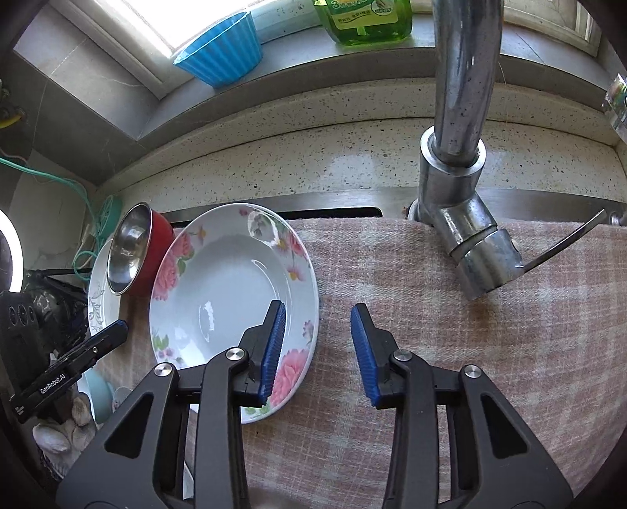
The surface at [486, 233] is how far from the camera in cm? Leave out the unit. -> 10.8
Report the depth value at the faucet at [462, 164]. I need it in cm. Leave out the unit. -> 9.6
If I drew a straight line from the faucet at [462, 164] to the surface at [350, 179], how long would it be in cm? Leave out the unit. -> 14.6
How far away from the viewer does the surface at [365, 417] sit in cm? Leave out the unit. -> 13.8
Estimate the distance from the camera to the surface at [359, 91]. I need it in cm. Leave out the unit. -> 20.7
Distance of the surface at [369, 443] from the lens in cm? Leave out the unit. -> 13.0
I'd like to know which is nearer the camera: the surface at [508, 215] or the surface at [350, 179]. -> surface at [508, 215]
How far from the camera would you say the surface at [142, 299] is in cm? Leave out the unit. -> 25.8
